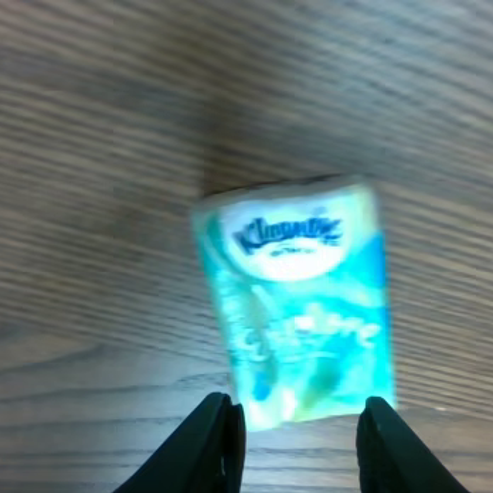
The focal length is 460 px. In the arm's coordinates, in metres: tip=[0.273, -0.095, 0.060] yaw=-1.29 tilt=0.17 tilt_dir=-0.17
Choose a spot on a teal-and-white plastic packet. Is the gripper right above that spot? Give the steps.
Teal-and-white plastic packet: pixel (289, 234)
Going straight down, the gripper lands at: (282, 328)
Error right in the picture ~ 0.002 m
Error up in the picture ~ 0.029 m
Picture right, in the arm's axes = (cos(yaw), sin(yaw)) = (cos(-1.29), sin(-1.29)) = (0.277, -0.961)
Picture up, in the arm's axes = (-sin(yaw), cos(yaw)) = (0.961, 0.277)
Move = error right * picture right + error up * picture up = 0.002 * (0.277, -0.961) + 0.029 * (0.961, 0.277) = (0.028, 0.006) m
Goal = tip + move = (0.273, -0.095) + (0.028, 0.006) = (0.301, -0.089) m
Distance to move = sqrt(0.028**2 + 0.006**2) = 0.029 m
Lined up (within 0.02 m)? 0.029 >= 0.02, so no
